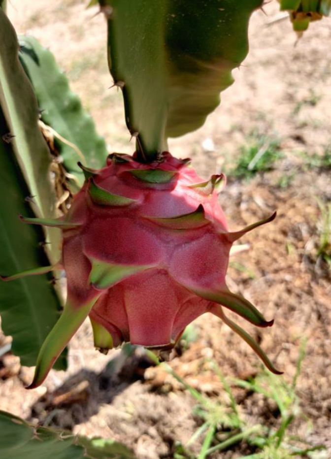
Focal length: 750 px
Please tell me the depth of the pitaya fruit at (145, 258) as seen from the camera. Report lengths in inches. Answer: ~14.4in
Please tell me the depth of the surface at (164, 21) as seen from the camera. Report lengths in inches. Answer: ~15.3in
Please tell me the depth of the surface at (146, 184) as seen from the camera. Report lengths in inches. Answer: ~15.2in
